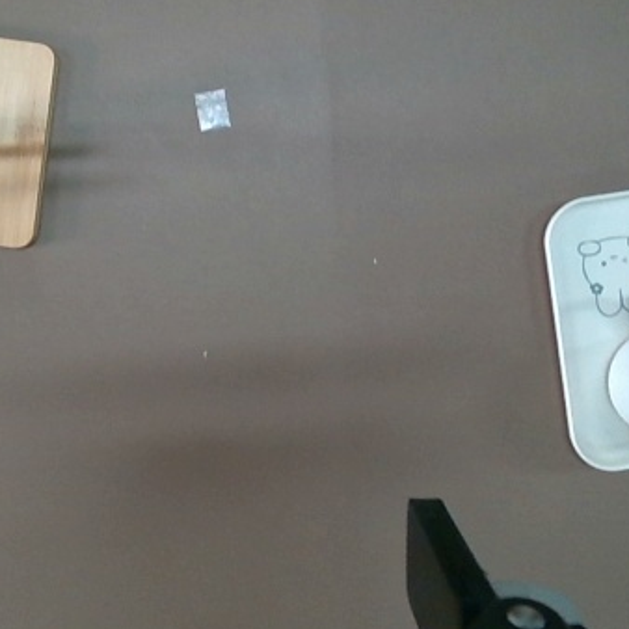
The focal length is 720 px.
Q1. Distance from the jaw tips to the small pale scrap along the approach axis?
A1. 41.3 centimetres

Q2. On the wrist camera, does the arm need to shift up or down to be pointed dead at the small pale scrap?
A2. up

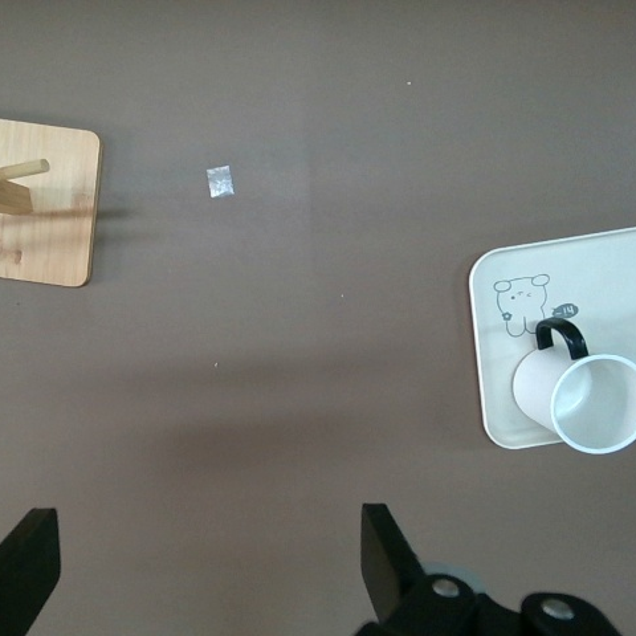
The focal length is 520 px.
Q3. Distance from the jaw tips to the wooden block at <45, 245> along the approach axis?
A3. 37.9 centimetres

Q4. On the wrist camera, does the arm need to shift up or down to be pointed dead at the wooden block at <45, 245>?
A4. up

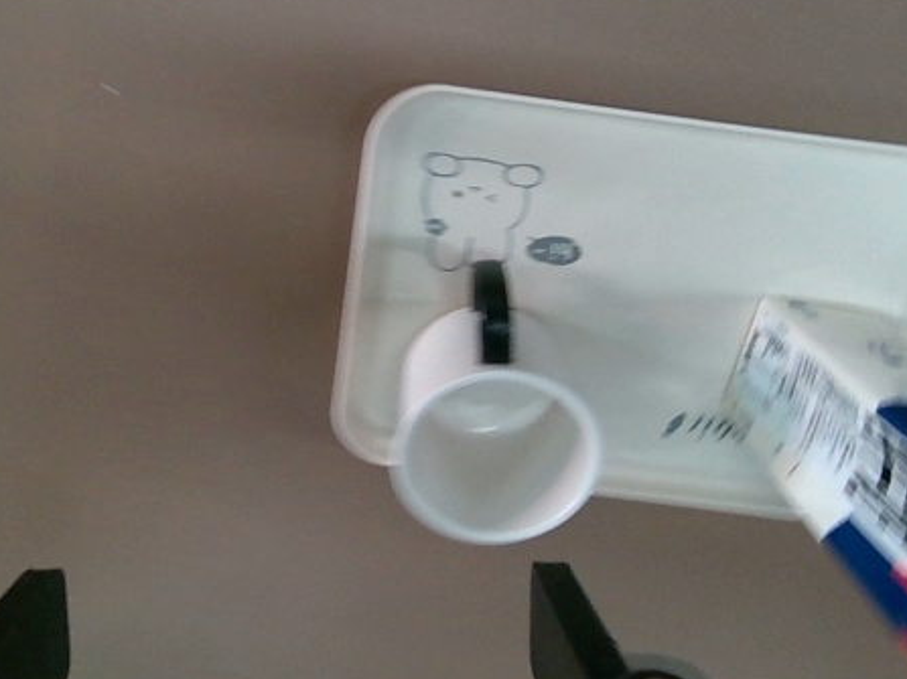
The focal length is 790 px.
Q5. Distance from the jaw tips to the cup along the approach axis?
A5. 26.8 centimetres

